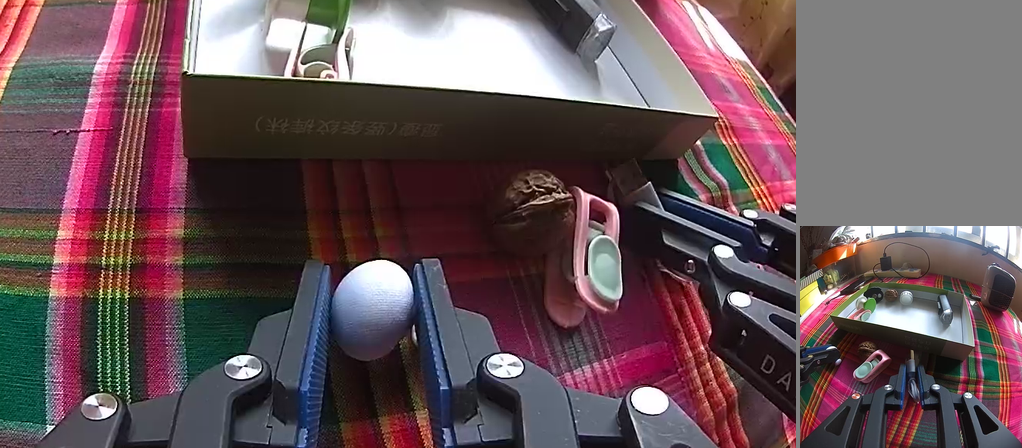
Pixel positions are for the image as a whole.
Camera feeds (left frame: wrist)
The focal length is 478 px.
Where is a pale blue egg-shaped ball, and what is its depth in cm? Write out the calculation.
Pixel: (372, 307)
Endpoints: (341, 279), (401, 338)
Size in the image = sqrt((401 - 341)**2 + (338 - 279)**2) = 84 px
Actual size ~ 2.1 cm
Distance from the camera = focal length * actual size / size in the image = 478 * 2.1 / 84 = 12.0 cm
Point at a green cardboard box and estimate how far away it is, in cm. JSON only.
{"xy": [448, 124], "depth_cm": 15.3}
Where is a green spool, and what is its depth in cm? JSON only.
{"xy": [318, 4], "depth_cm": 17.3}
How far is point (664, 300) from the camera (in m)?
0.159
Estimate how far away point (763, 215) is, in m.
0.141
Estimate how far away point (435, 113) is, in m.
0.148
